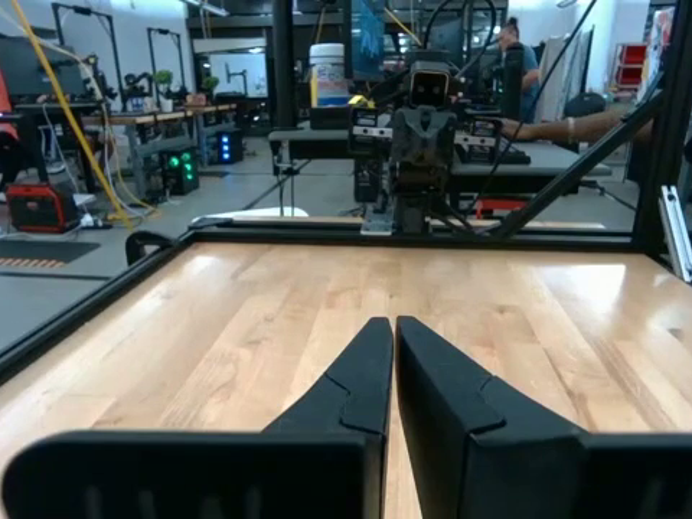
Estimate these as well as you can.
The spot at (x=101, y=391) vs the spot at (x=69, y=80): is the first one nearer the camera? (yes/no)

yes

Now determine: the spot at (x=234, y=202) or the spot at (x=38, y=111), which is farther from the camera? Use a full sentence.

Of the spot at (x=234, y=202) and the spot at (x=38, y=111), the more distant from the viewpoint is the spot at (x=234, y=202).

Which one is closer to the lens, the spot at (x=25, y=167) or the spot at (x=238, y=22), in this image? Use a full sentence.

Between the spot at (x=25, y=167) and the spot at (x=238, y=22), the one that comes first in depth is the spot at (x=25, y=167).

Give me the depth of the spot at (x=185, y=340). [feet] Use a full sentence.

The camera sees the spot at (x=185, y=340) at a depth of 1.6 feet.

